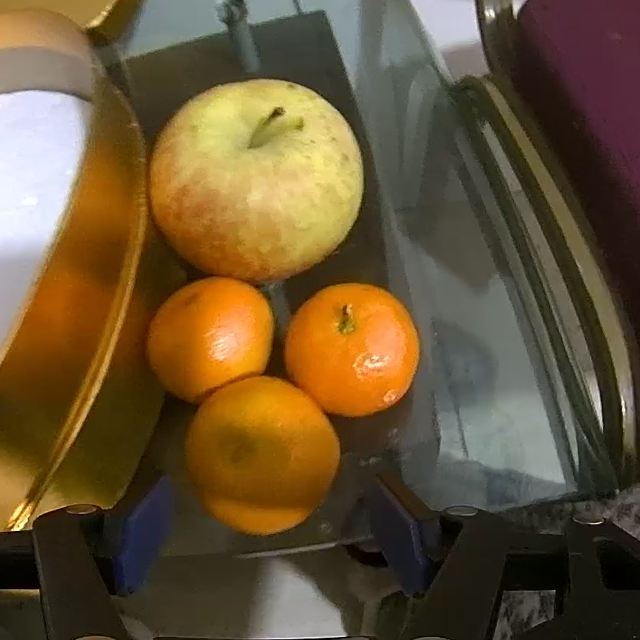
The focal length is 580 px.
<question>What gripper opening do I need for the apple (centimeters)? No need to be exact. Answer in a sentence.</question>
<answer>My estimate is 7 cm.</answer>
